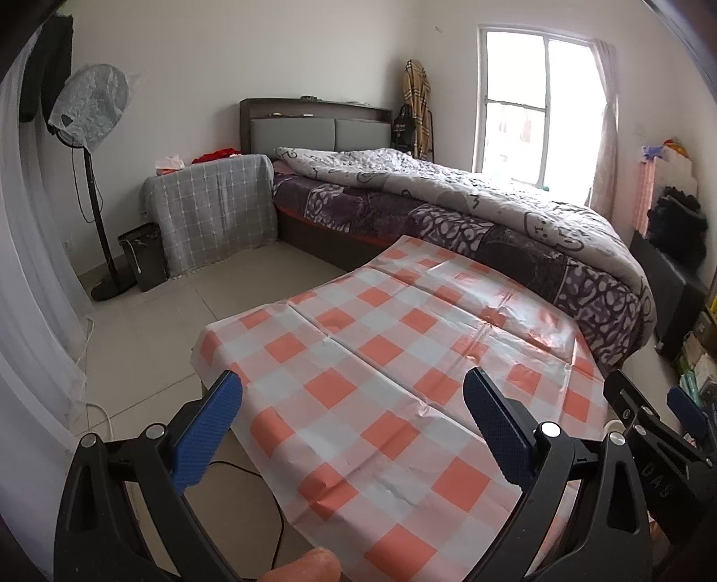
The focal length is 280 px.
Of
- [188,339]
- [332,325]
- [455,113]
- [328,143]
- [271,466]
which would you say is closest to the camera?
[271,466]

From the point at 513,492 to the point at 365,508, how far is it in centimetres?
17.9

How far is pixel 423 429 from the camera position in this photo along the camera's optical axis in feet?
1.05

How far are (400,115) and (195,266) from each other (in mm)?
2295

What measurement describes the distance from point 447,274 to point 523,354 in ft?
0.96

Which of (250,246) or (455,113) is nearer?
(250,246)

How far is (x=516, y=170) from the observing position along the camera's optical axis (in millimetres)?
2206

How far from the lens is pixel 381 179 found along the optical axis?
1069 mm

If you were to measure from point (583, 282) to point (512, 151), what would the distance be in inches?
92.61

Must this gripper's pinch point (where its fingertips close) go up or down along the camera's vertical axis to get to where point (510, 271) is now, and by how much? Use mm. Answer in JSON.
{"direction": "up", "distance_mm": 102}

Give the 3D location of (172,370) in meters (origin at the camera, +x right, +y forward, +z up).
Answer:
(-0.562, 0.703, -0.229)

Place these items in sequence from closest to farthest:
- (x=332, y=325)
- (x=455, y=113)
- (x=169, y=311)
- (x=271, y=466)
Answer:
(x=271, y=466), (x=332, y=325), (x=169, y=311), (x=455, y=113)

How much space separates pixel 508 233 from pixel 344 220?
2.059 ft

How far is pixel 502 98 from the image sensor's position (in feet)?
6.34

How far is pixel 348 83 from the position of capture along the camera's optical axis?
6.188 ft

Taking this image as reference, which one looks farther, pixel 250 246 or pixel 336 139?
pixel 336 139

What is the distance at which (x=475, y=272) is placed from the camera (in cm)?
68.0

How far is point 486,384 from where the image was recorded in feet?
0.31

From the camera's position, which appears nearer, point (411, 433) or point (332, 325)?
point (411, 433)

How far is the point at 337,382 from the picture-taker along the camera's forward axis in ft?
1.28

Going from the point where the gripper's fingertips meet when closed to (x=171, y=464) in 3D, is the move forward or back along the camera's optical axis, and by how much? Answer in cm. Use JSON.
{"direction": "back", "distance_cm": 7.2}

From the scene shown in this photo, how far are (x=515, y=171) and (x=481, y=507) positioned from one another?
290.1cm

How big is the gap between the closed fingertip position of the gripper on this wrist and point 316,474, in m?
0.22

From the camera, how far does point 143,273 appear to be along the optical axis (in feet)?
3.38

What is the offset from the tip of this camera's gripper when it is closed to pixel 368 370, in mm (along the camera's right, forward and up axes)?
(24, 281, -77)

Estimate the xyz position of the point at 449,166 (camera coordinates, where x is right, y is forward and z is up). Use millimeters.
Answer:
(1042, 2622, 1408)

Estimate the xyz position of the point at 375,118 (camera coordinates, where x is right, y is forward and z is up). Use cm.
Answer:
(20.6, 219.3, 166.1)
